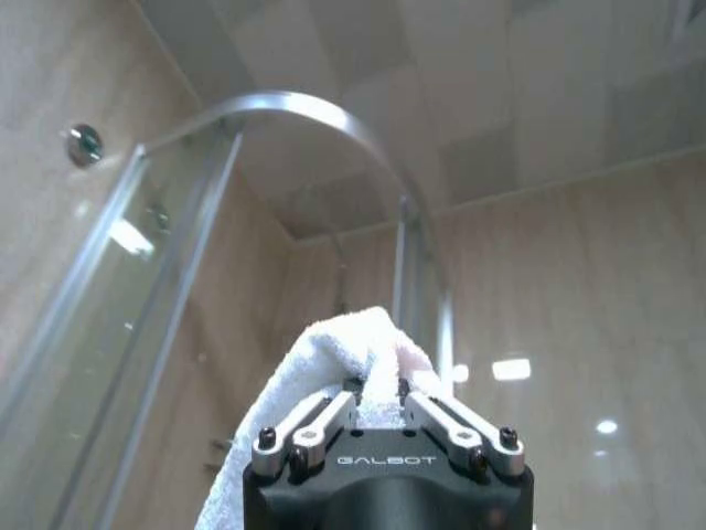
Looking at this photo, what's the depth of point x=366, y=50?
127.2 cm
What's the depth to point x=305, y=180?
165.0 cm
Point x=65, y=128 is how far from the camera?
103.8 cm
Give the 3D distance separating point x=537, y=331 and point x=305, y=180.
106.7 cm
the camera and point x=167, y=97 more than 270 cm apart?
no
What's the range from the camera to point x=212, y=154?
99.0 cm
